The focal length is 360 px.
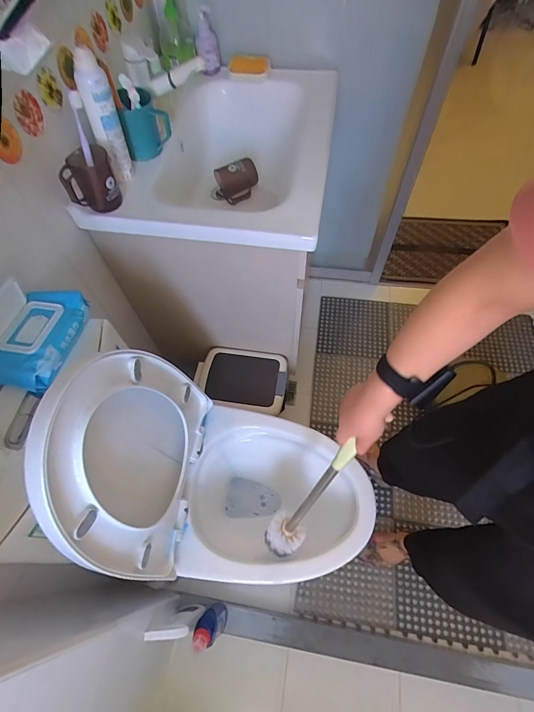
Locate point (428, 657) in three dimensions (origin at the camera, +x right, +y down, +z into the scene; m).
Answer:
(0.443, 0.827, 0.980)

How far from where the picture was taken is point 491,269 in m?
0.31

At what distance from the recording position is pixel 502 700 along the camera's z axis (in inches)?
36.02

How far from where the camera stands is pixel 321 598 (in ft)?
3.46

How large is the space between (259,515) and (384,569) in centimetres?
44.9

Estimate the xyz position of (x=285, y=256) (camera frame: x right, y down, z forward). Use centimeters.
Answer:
(3.5, -19.4, 69.7)

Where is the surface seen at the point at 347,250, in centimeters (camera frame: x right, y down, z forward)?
(35.4, -46.2, 156.8)

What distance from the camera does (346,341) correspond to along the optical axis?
4.931 feet

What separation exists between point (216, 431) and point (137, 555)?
33.2 cm

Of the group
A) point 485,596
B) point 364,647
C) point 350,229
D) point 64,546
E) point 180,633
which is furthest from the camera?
point 350,229

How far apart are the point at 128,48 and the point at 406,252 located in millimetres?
1435

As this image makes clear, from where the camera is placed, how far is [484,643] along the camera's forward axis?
100.1 cm

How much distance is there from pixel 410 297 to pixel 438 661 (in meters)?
1.28

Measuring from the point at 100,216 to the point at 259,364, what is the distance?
1.834ft

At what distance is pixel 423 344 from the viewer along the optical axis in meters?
0.40

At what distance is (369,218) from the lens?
1.51 m

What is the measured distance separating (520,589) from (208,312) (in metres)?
0.82

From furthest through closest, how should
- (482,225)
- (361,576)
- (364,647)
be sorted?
1. (482,225)
2. (361,576)
3. (364,647)

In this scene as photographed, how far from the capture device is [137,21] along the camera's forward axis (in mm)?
836

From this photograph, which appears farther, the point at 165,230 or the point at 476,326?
the point at 165,230

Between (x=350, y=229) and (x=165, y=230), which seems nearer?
(x=165, y=230)

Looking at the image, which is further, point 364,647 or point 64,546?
point 364,647

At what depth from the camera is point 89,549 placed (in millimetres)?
538
